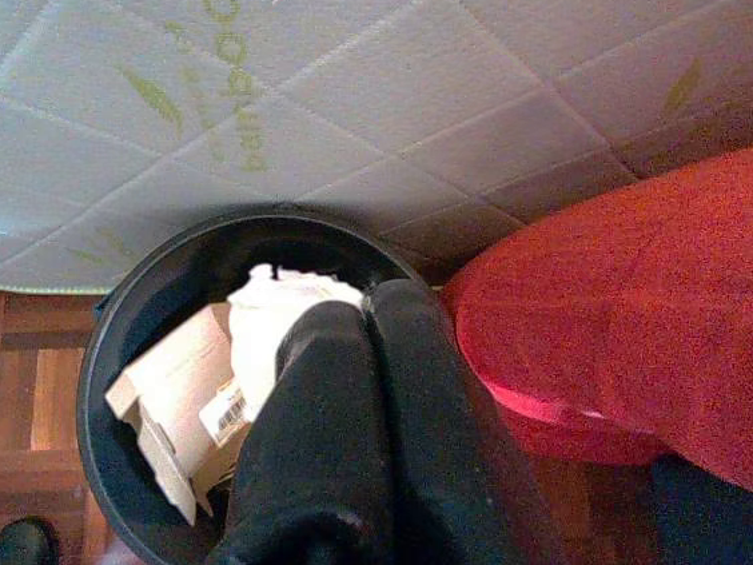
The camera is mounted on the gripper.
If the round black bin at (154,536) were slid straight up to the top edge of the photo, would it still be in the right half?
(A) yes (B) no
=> B
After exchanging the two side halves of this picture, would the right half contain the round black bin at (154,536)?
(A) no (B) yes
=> B
